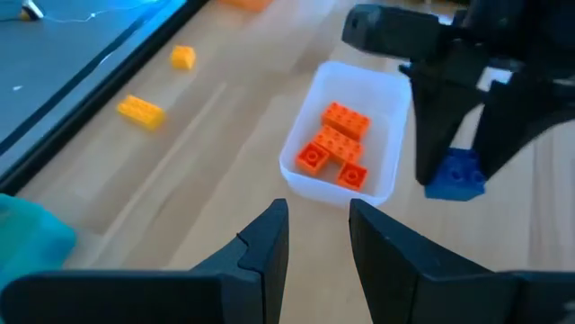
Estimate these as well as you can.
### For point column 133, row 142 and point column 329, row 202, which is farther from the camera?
Point column 133, row 142

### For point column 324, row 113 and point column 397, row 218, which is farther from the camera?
Point column 324, row 113

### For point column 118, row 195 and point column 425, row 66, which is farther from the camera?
Point column 118, row 195

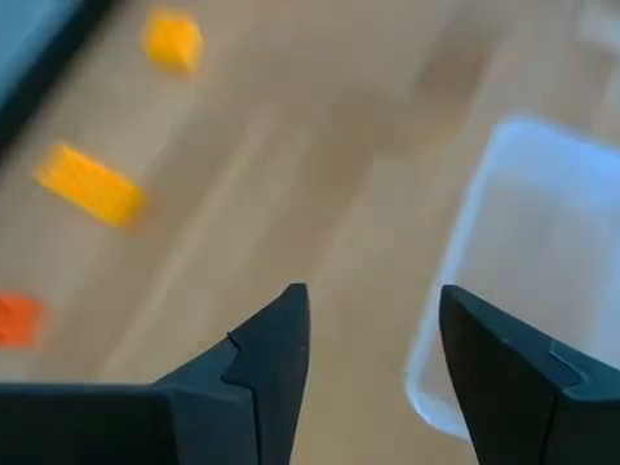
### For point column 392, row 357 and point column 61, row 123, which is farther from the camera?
Point column 61, row 123

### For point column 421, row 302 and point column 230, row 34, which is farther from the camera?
Point column 230, row 34

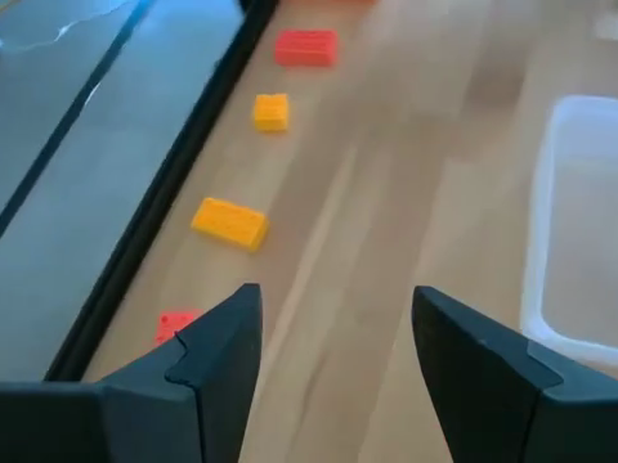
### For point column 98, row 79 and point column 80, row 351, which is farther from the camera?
Point column 98, row 79

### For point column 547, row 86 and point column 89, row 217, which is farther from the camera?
Point column 89, row 217

